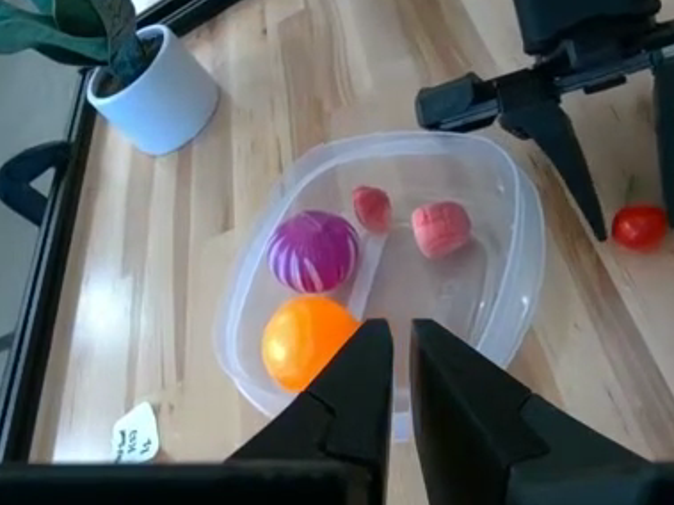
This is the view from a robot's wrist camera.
<question>Depth ordering question: the spot at pixel 338,253 in front of the spot at pixel 388,169 relative to the camera? (Y/N)</question>
<answer>Y.</answer>
<question>Please tell me the depth of the spot at pixel 20,107 as seen from the camera.</question>
<answer>334.3cm.</answer>
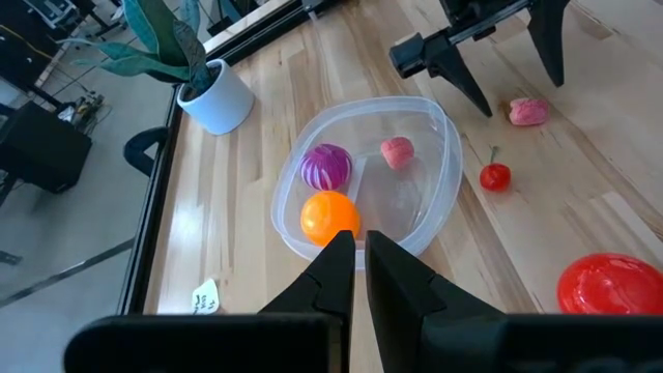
<question>Depth ordering question: the spot at pixel 19,227 in front of the spot at pixel 633,41 relative to the camera? (Y/N)</question>
<answer>N.</answer>
<question>Please tell me the depth of the spot at pixel 61,234 as seen from the camera.</question>
<answer>260.5cm.</answer>
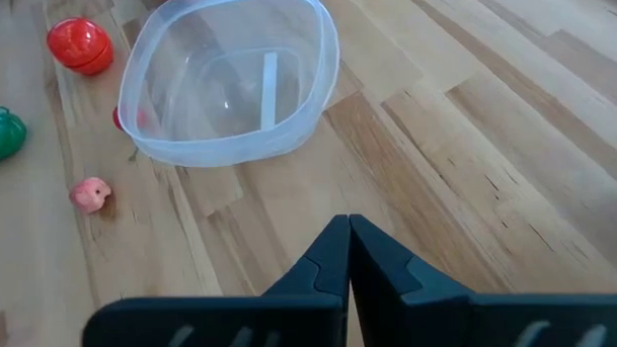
<question>Depth ordering question: the spot at pixel 7,193 in front of the spot at pixel 304,143 relative to the camera? (Y/N)</question>
<answer>N.</answer>
<question>Please tell me the depth of the spot at pixel 279,97 as seen from the camera.</question>
<answer>29.8cm.</answer>
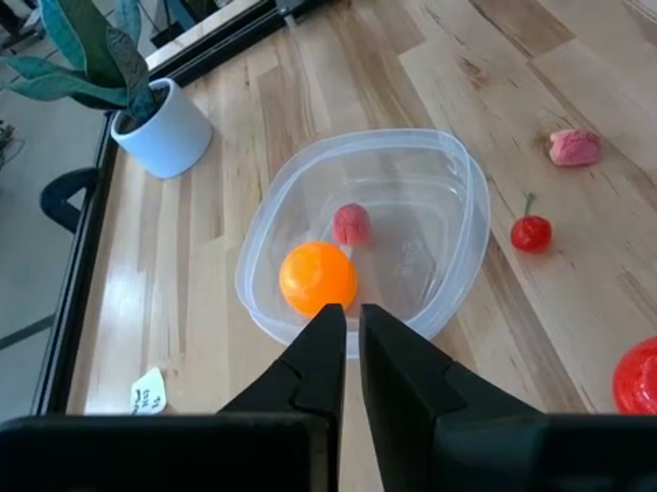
<question>Depth ordering question: the spot at pixel 534,306 in front of the spot at pixel 307,330 relative to the camera? (Y/N)</question>
<answer>N.</answer>
<question>Please tell me the depth of the spot at pixel 537,215 as seen from the camera.</question>
<answer>29.3cm.</answer>
